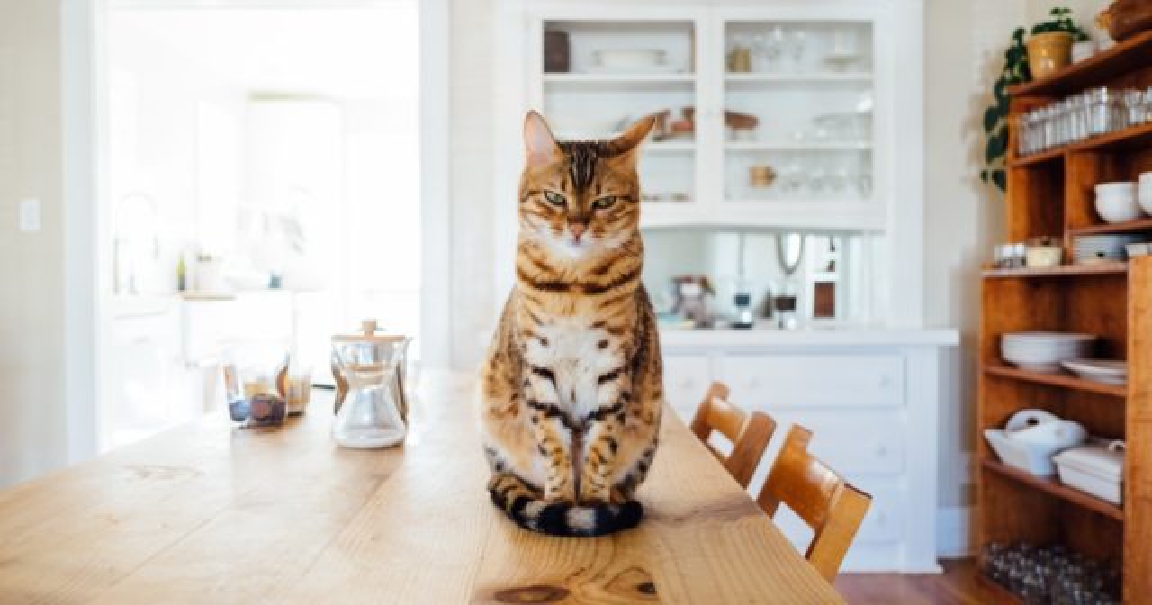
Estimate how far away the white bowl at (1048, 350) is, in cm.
256.6
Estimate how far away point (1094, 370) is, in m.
2.307
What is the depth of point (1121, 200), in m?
2.270
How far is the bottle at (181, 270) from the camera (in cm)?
513.3
